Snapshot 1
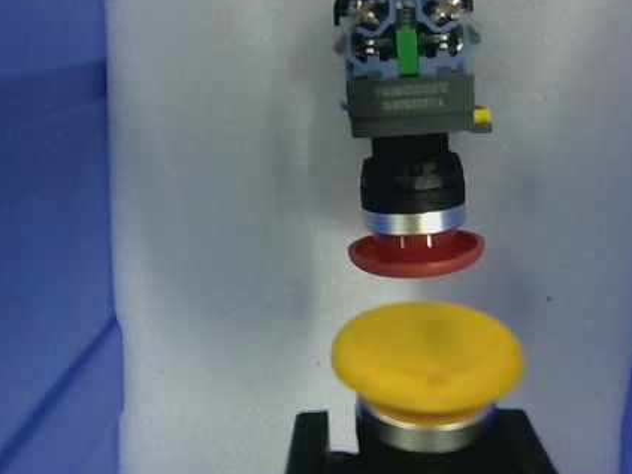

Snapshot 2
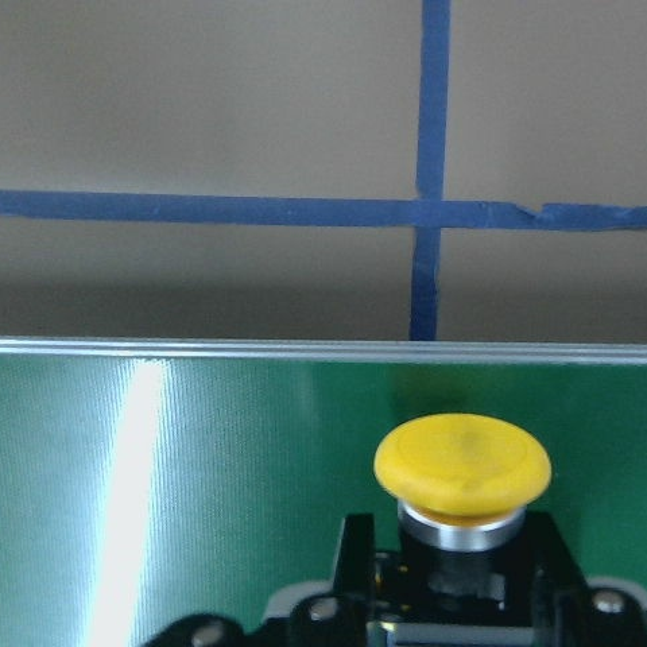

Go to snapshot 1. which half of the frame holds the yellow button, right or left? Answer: Right
